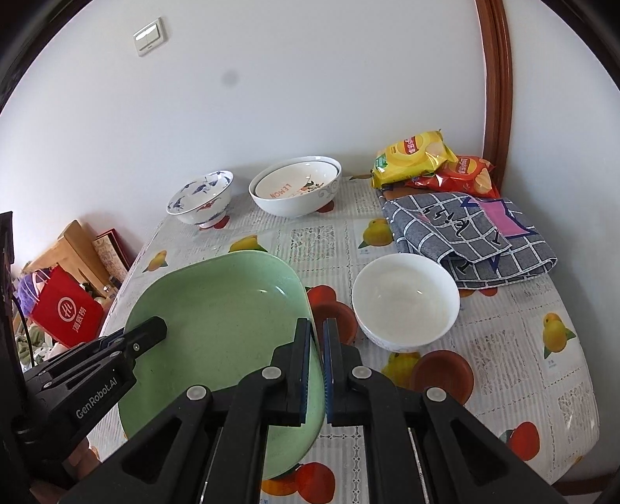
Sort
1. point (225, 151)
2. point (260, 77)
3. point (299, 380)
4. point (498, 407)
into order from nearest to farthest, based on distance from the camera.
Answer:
point (299, 380), point (498, 407), point (260, 77), point (225, 151)

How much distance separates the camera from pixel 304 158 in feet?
1.805

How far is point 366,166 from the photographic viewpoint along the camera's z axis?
22.83 inches

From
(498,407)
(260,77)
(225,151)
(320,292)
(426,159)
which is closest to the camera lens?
(498,407)

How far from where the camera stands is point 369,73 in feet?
1.396

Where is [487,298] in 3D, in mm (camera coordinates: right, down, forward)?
(249, 63, 268)

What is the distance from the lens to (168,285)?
0.530 ft

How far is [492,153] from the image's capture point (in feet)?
1.561

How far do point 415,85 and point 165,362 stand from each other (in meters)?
0.661

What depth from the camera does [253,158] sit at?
57.6 centimetres

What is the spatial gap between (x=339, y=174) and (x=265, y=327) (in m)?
0.362

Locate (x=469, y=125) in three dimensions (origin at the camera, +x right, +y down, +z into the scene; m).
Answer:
(0.418, -0.343, 0.471)

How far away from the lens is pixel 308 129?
52.8 cm

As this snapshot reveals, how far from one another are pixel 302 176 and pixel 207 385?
50.2 centimetres

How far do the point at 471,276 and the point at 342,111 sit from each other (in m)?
0.447

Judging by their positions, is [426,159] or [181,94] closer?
[426,159]

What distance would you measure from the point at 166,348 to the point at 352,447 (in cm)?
20.3

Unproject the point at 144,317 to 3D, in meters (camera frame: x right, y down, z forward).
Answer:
(-0.126, 0.047, 0.147)

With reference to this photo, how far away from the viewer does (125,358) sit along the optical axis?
10.5 centimetres

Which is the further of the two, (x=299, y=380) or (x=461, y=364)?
(x=461, y=364)

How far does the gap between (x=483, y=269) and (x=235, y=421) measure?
1.176ft

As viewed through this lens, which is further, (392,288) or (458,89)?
(458,89)

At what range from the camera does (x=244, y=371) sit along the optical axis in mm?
141
